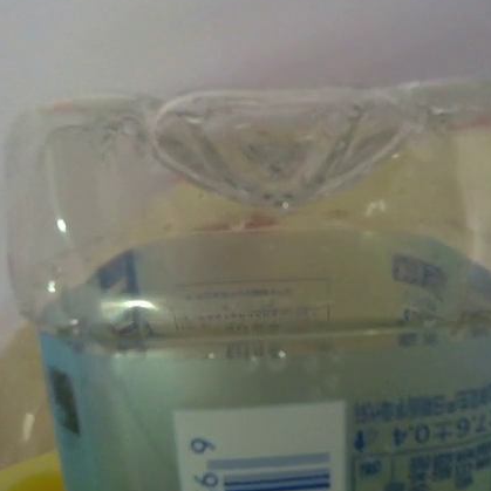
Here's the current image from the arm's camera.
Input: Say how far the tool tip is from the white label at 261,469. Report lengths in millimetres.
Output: 46 mm.
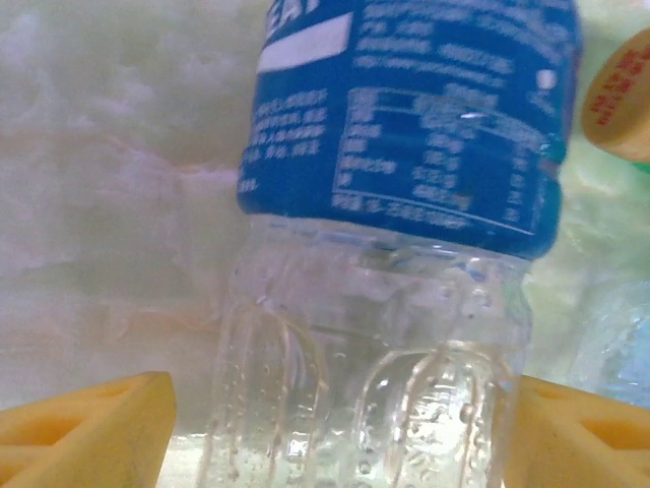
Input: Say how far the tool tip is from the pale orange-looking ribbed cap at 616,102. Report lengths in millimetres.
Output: 100 mm.
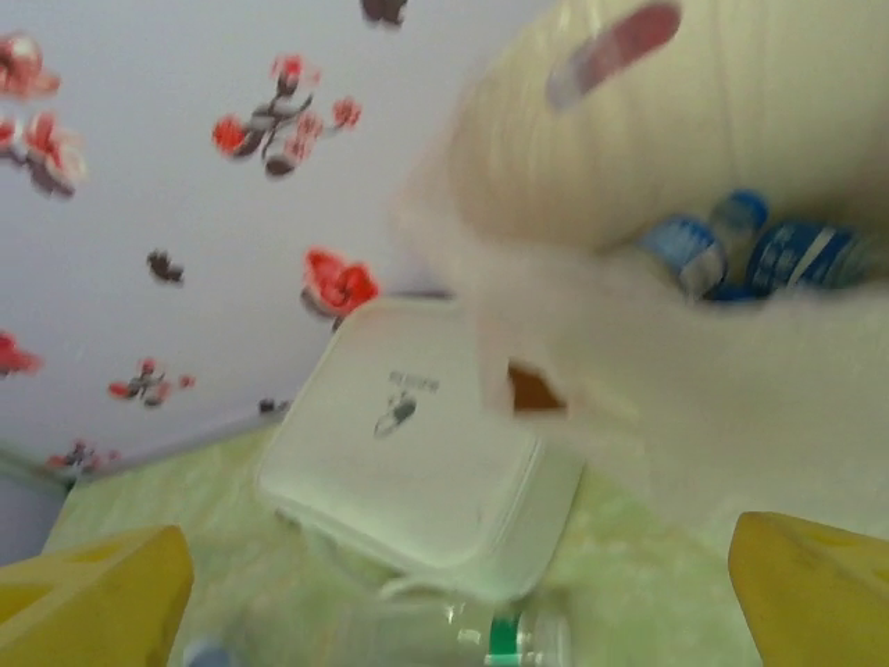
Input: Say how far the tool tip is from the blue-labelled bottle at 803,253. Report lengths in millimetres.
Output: 324 mm.
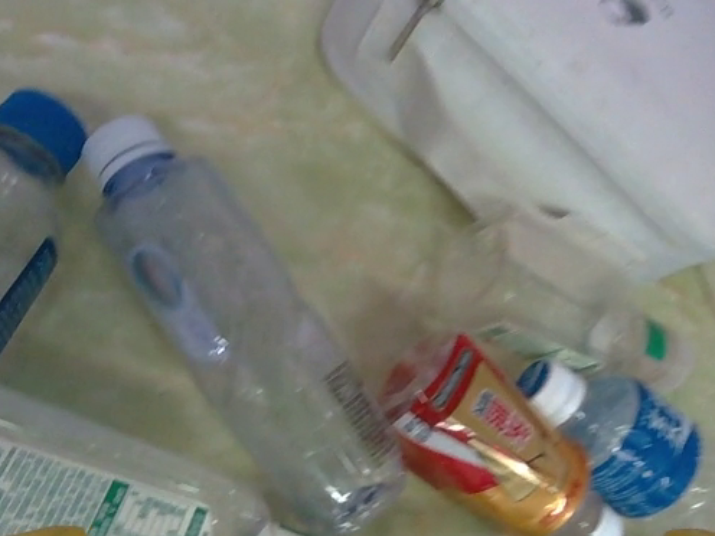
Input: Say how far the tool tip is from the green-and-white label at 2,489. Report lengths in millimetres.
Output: 117 mm.
